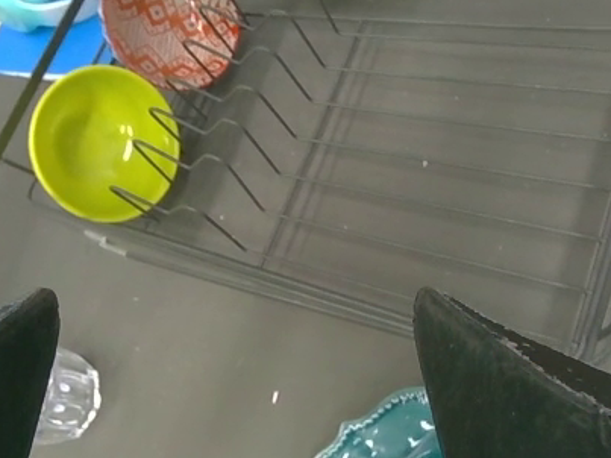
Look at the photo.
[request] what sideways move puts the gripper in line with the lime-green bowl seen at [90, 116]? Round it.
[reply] Approximately 11 centimeters to the left.
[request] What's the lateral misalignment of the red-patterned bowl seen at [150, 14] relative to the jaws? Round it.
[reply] About 7 centimeters to the left.
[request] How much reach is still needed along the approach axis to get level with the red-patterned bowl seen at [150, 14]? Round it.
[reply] 34 centimeters forward.
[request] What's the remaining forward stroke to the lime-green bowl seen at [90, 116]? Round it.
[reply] Estimated 26 centimeters.
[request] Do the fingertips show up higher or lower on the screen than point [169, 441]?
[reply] The fingertips are higher in the photo.
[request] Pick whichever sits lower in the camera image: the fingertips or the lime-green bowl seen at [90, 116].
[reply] The fingertips are lower in the camera image.
